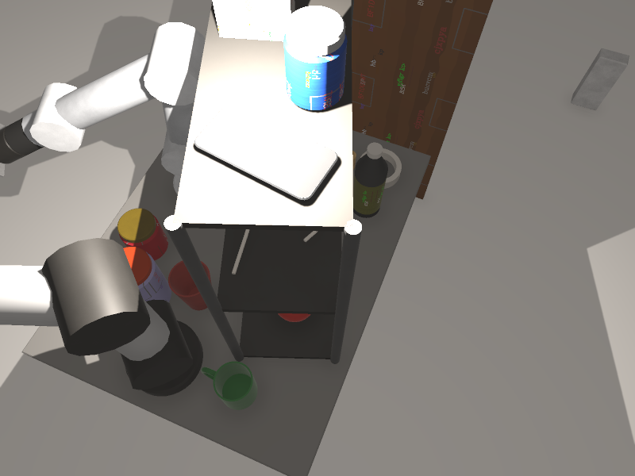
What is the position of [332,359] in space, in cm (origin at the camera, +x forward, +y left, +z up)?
(97.6, -2.9, -23.1)

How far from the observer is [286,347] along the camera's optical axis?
1.00 meters

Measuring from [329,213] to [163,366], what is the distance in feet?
1.59

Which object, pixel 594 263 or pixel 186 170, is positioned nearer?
pixel 186 170

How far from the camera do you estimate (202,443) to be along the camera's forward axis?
1.54 metres

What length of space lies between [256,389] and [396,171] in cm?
57.1

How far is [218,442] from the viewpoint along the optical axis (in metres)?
0.93

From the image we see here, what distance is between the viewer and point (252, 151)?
0.57 metres

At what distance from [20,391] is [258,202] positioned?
4.813 ft

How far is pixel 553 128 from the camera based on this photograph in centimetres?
210.9

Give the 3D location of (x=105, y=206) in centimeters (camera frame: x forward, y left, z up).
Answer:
(192.4, 79.0, 11.7)

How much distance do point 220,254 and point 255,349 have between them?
229 mm

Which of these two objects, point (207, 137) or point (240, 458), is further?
point (240, 458)

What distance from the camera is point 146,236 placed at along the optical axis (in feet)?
3.33

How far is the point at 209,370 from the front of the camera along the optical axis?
91.8 cm

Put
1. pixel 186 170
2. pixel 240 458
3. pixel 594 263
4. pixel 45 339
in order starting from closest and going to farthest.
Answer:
pixel 186 170, pixel 45 339, pixel 240 458, pixel 594 263

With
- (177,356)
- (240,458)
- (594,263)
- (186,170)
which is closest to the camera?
(186,170)

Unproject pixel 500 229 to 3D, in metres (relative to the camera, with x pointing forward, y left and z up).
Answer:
(1.887, -0.671, 0.031)

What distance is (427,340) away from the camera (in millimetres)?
1692

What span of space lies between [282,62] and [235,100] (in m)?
0.08

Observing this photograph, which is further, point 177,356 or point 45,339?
point 45,339

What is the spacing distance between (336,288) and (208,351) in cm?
36.4

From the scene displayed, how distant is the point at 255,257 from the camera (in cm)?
80.4
